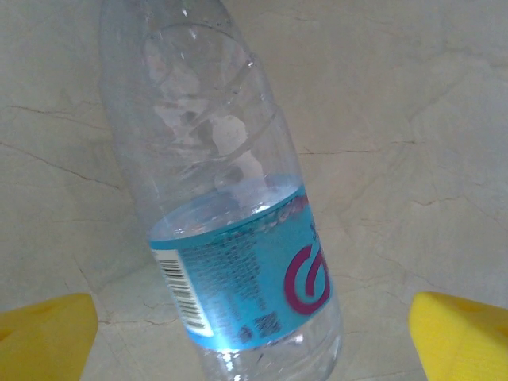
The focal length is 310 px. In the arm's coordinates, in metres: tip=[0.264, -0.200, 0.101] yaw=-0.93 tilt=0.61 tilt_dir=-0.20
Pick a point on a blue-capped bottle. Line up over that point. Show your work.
Blue-capped bottle: at (207, 158)
Where the gripper would land: (230, 292)
Error right in the image ≈ 0.014 m, after correcting for the viewing angle (in raw pixels, the point is left of the landing spot)
Error up in the image ≈ 0.048 m
Image right, in the arm's axes = (cos(yaw), sin(yaw)) = (cos(-0.93), sin(-0.93)) = (0.598, -0.802)
Image up, in the arm's axes = (-sin(yaw), cos(yaw)) = (0.802, 0.598)
Move = error right × image right + error up × image up = 0.014 × (0.598, -0.802) + 0.048 × (0.802, 0.598) = (0.047, 0.017) m
Goal = tip + move = (0.264, -0.200) + (0.047, 0.017) = (0.311, -0.183) m
Length of the move = √(0.047² + 0.017²) = 0.050 m
Lined up to begin with (within 0.02 m)? 0.050 ≥ 0.02, so no
